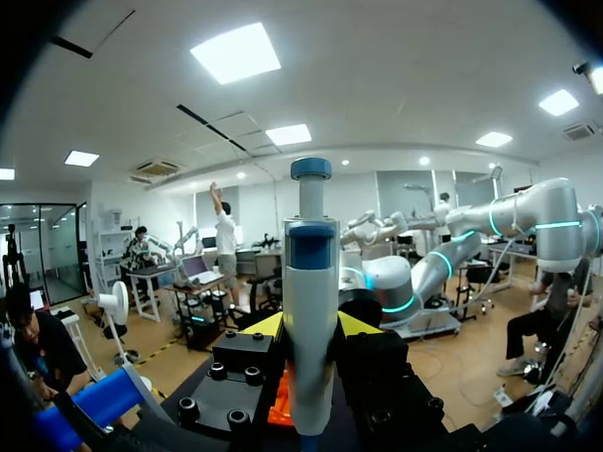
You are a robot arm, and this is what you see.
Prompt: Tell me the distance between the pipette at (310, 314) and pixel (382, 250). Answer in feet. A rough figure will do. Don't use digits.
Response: Sixteen feet

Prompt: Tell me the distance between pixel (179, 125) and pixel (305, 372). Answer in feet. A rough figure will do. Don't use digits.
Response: Nine feet

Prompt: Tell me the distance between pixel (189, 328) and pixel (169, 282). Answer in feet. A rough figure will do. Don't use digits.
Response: Ten feet

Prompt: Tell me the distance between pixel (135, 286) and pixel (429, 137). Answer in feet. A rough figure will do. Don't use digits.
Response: Eighteen feet

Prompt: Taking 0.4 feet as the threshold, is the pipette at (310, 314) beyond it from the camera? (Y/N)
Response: N

